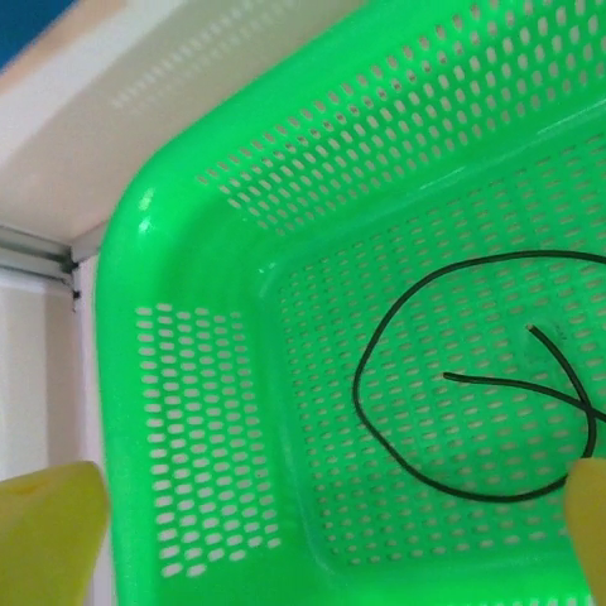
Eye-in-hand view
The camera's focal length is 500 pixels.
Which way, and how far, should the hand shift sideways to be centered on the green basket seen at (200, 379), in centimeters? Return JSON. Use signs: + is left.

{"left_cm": 7.0}

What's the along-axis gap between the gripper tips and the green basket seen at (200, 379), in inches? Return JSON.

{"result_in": 6.0}

